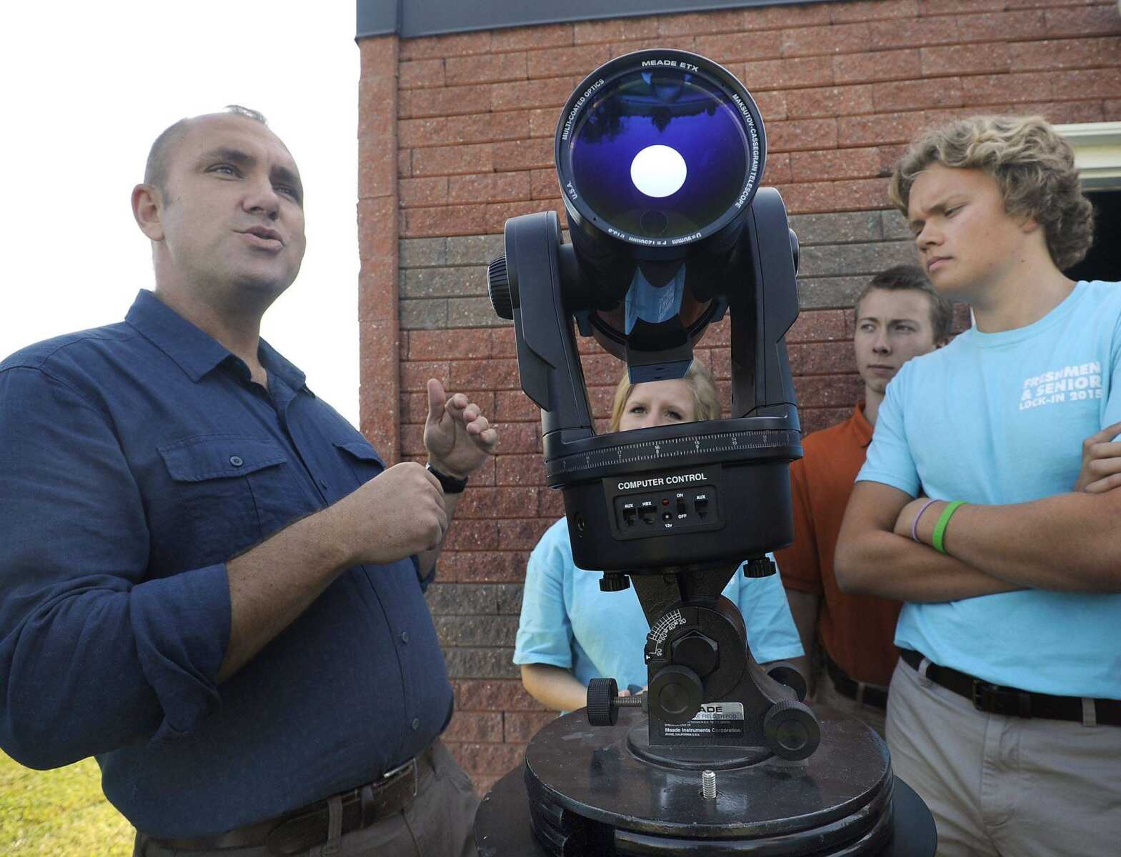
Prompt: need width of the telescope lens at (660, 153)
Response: Around 0.14 metres, I'd say.

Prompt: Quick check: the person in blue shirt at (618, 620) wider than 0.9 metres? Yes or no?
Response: no

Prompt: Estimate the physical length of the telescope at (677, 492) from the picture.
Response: I'd guess 0.65 metres.

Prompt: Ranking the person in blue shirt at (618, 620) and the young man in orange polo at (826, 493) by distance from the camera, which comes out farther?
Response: Looks like the young man in orange polo.

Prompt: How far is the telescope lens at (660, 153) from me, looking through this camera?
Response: Approximately 0.76 metres.

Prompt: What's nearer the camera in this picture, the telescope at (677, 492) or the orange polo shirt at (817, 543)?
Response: The closer one is the telescope.

